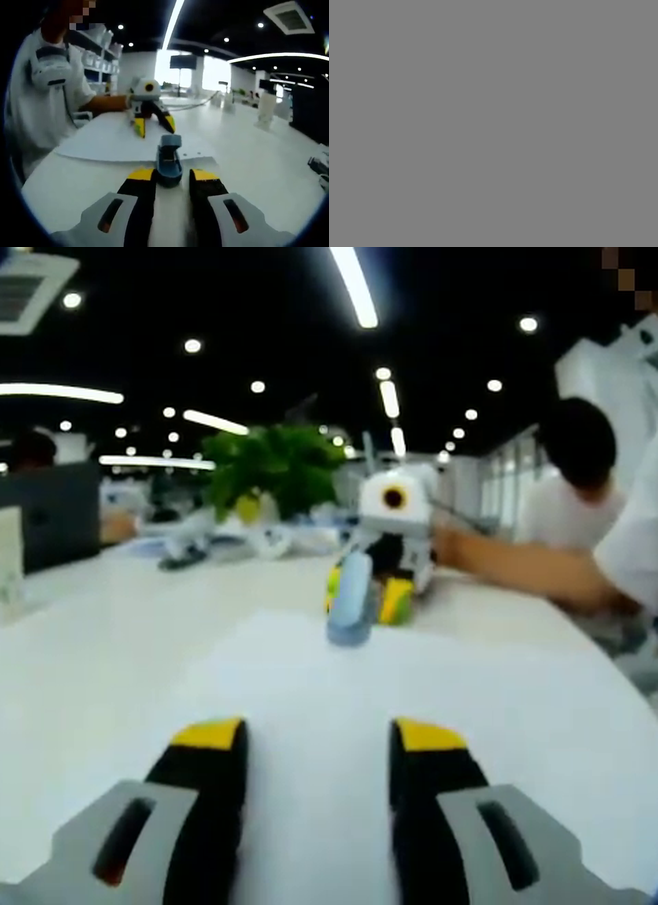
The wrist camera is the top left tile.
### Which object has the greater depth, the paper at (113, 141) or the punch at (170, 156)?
the paper

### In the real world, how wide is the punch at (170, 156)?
2.5 centimeters

